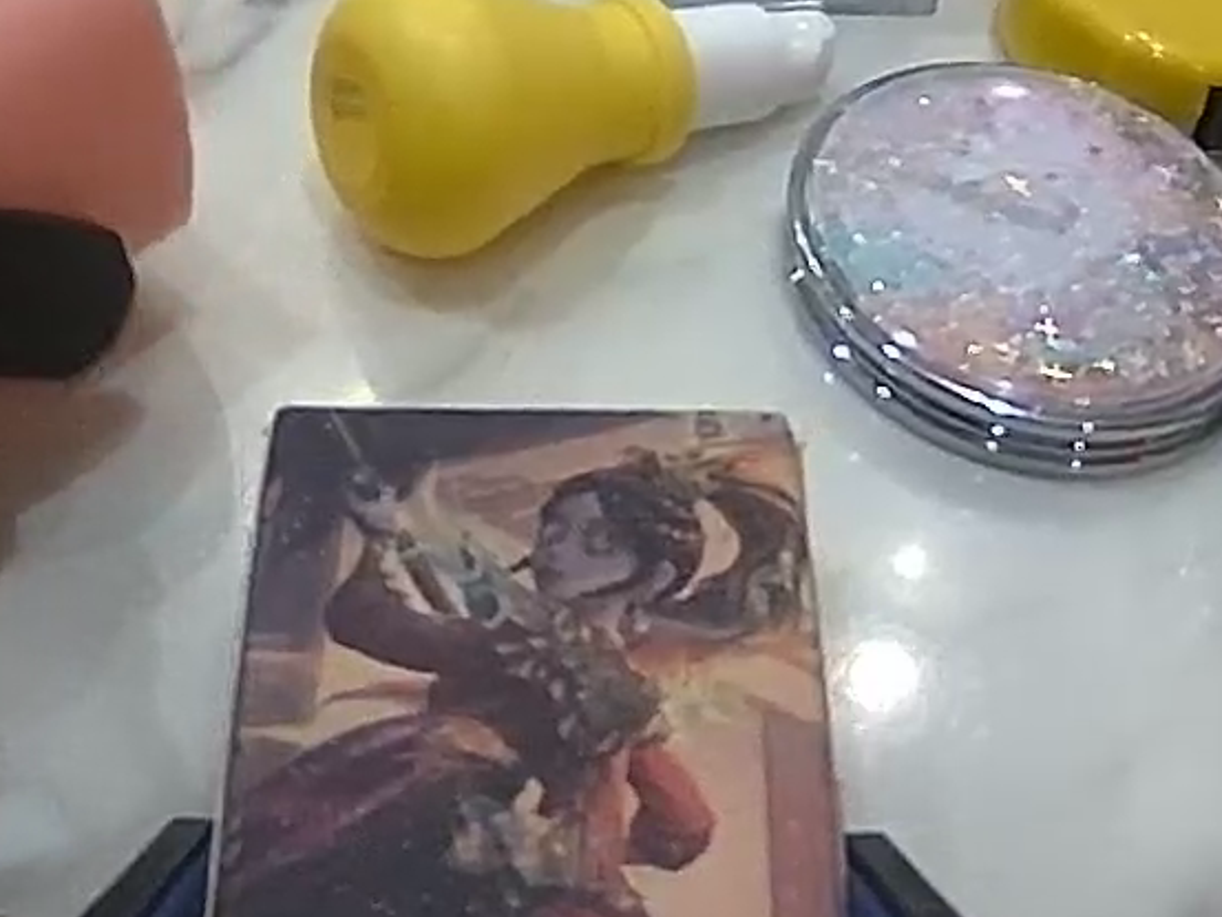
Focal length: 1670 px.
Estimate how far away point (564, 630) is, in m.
0.146
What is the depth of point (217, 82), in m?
0.250
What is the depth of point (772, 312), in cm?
22.3
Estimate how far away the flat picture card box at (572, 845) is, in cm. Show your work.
True span ≈ 5.1 cm
Endpoints: (217, 845), (840, 845)
Span in pixels = 840 - 217 = 623 px
Depth = focal length * true span / span in pixels = 1670 * 5.1 / 623 = 13.7 cm
